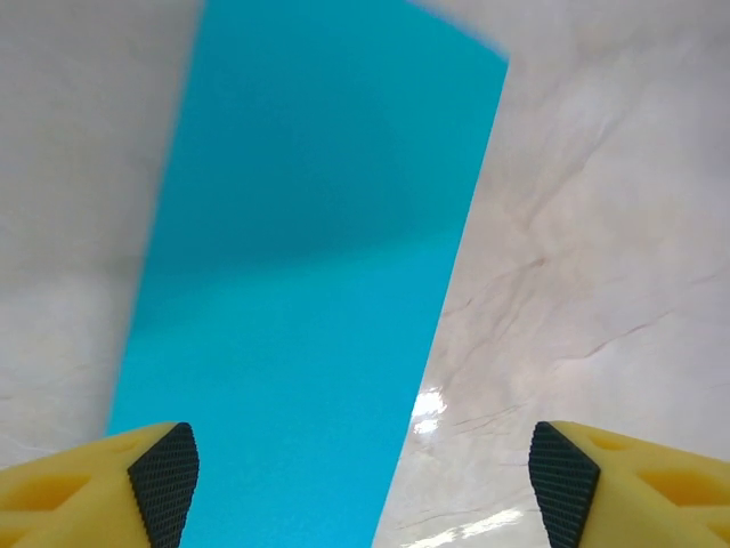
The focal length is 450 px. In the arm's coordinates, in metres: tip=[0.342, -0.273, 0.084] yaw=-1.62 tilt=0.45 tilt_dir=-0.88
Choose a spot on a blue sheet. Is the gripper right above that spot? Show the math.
Blue sheet: pixel (335, 119)
Where the gripper would land: (296, 348)
Gap right in the image ~ 0.014 m
Gap up in the image ~ 0.077 m
Image right, in the arm's axes = (cos(yaw), sin(yaw)) = (cos(-1.62), sin(-1.62)) = (-0.049, -0.999)
Image up, in the arm's axes = (-sin(yaw), cos(yaw)) = (0.999, -0.049)
Move = gap right * image right + gap up * image up = 0.014 * (-0.049, -0.999) + 0.077 * (0.999, -0.049) = (0.076, -0.018) m
Goal = tip + move = (0.342, -0.273) + (0.076, -0.018) = (0.418, -0.291) m
Distance to move = sqrt(0.076**2 + (-0.018)**2) = 0.078 m
Lined up (within 0.02 m)? 0.078 >= 0.02, so no
